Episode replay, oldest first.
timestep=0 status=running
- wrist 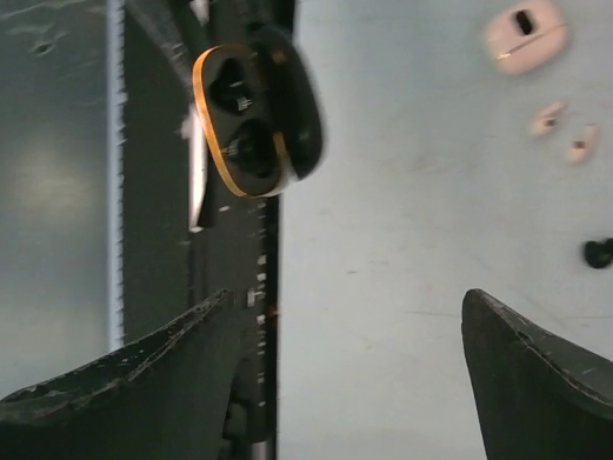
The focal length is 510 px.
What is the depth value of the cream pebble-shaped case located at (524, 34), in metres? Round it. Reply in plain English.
It's roughly 0.34 m from the lens.

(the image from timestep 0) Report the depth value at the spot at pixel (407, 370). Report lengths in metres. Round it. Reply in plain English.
Roughly 0.38 m from the viewpoint.

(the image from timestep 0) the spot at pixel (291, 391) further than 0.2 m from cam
yes

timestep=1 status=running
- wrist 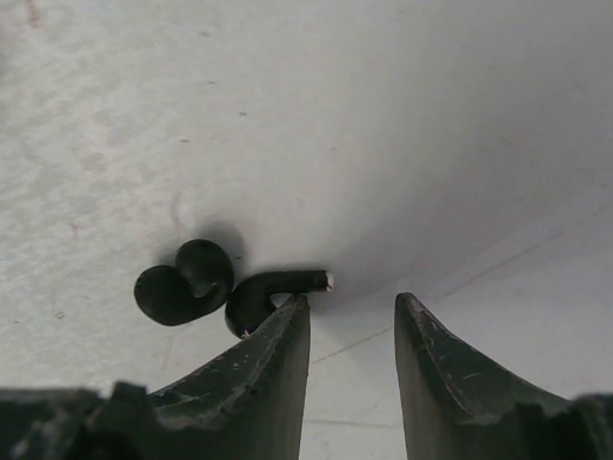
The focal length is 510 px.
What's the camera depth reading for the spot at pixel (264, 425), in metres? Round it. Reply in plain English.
Maybe 0.08 m.

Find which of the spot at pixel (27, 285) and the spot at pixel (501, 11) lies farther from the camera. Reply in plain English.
The spot at pixel (27, 285), by depth.

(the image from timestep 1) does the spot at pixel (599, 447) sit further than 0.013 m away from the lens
yes

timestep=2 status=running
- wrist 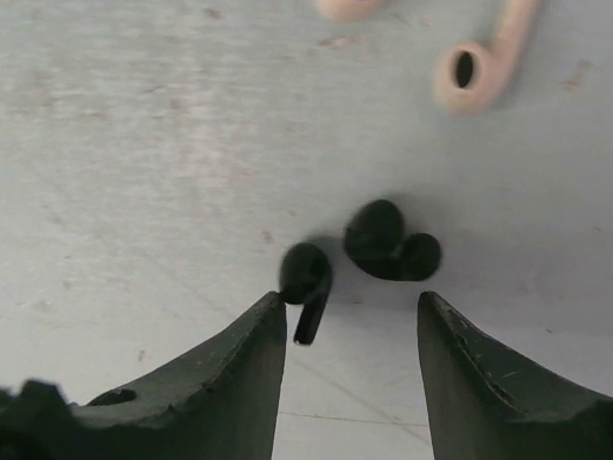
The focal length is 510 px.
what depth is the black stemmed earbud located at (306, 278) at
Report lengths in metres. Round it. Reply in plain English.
It's roughly 0.14 m from the lens.

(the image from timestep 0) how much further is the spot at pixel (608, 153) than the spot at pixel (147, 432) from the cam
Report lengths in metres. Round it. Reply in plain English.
0.26 m more distance.

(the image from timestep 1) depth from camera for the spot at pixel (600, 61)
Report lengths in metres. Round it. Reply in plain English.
Around 0.11 m.

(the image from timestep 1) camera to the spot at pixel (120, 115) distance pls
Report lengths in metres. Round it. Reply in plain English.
Looks like 0.12 m.

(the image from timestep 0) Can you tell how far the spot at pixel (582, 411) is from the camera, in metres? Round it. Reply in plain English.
I'd estimate 0.07 m.

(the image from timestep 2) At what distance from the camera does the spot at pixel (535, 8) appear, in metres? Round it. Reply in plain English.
Maybe 0.10 m.

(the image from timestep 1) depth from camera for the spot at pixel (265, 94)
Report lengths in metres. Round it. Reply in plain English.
Close to 0.12 m.

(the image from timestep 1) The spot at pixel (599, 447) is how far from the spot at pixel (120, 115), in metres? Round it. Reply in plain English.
Around 0.12 m.

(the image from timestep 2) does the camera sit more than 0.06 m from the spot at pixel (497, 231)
yes

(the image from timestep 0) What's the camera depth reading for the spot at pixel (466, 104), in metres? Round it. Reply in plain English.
Depth: 0.37 m.

